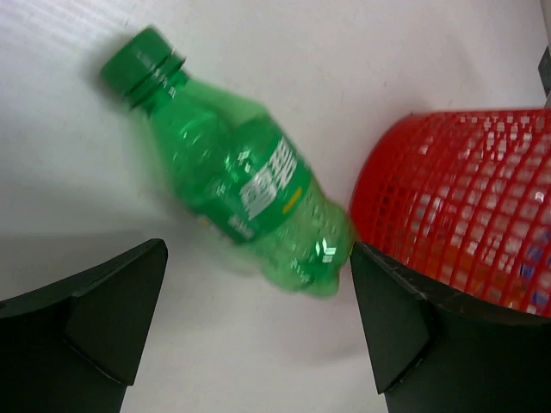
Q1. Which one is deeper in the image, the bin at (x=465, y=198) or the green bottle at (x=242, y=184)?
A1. bin

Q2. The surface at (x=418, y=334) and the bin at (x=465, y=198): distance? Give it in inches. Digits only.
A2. 6.9

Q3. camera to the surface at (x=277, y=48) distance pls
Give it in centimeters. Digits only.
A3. 19.5

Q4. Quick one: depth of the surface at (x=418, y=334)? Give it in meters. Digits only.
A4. 0.082

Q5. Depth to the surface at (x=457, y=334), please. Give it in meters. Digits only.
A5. 0.065

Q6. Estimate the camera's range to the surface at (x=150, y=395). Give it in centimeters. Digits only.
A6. 21.8

